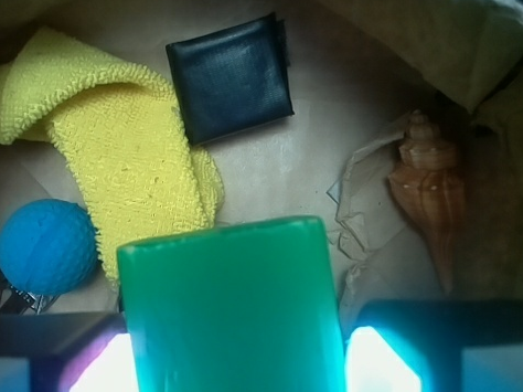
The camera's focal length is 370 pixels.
The width across the shell works out to 2.8 centimetres.
Between the brown paper bag and the blue ball, the one closer to the camera is the brown paper bag.
A straight line from the yellow cloth at (130,147) to the brown paper bag at (512,59) would be 12.6 centimetres long.
Taking depth into account, the blue ball at (47,247) and the shell at (428,175) are 15.4 centimetres apart.
